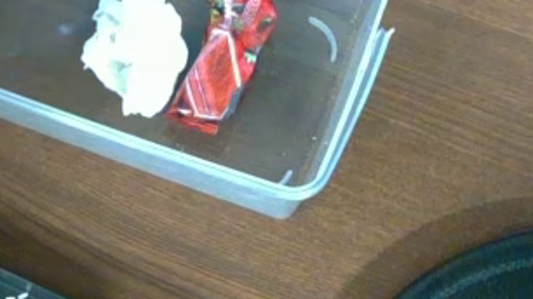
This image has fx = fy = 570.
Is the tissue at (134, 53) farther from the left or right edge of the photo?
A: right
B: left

A

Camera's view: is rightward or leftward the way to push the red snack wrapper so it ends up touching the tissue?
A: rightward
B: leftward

B

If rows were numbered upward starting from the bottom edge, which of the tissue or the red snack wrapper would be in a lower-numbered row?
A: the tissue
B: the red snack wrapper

A

